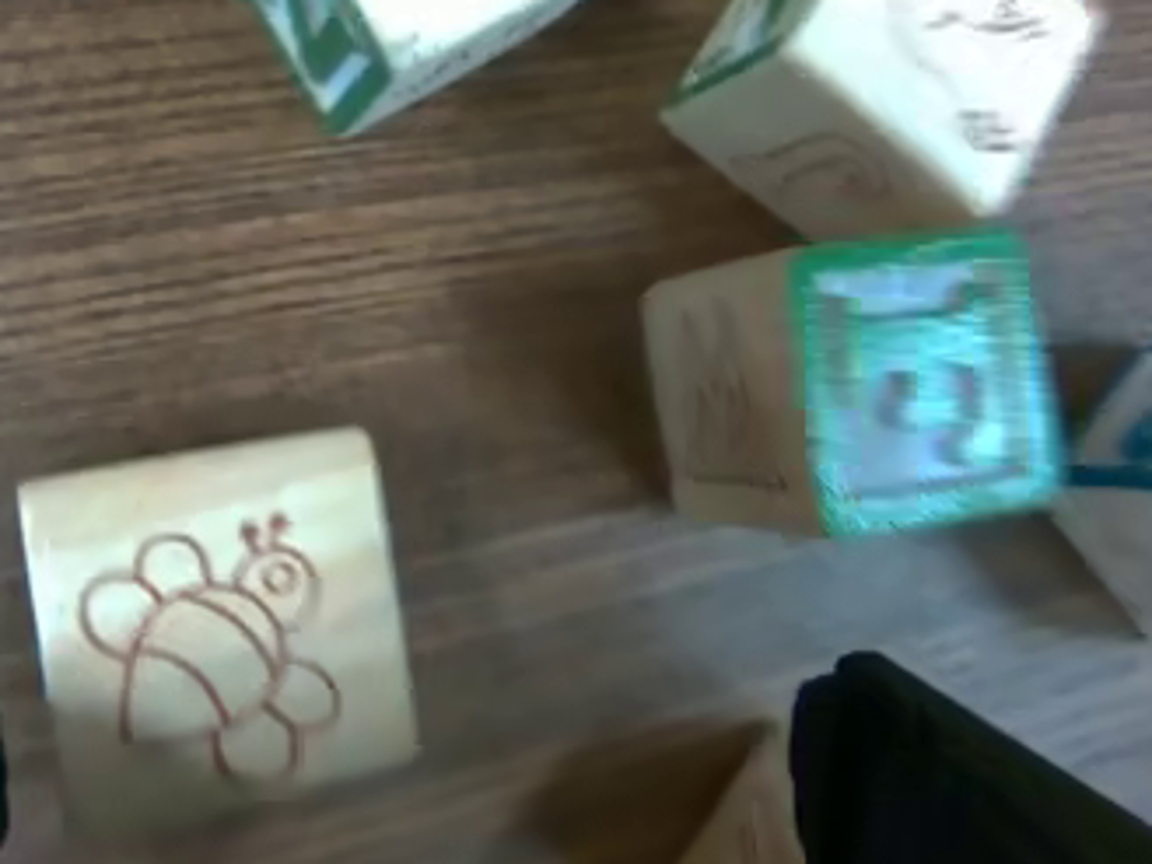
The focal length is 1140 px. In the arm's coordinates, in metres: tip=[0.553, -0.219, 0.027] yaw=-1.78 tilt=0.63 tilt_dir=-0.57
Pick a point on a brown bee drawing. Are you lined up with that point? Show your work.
Brown bee drawing: at (211, 634)
Where the gripper would land, going straight down: (385, 698)
Error right in the image ≈ -0.016 m
Error up in the image ≈ 0.006 m
Image right, in the arm's axes = (cos(yaw), sin(yaw)) = (cos(-1.78), sin(-1.78)) = (-0.208, -0.978)
Image up, in the arm's axes = (-sin(yaw), cos(yaw)) = (0.978, -0.208)
Move = error right × image right + error up × image up = -0.016 × (-0.208, -0.978) + 0.006 × (0.978, -0.208) = (0.009, 0.014) m
Target = tip + move = (0.553, -0.219) + (0.009, 0.014) = (0.562, -0.205) m
Length of the move = √(0.009² + 0.014²) = 0.017 m
Lined up (within 0.02 m)? 0.017 < 0.02, so yes
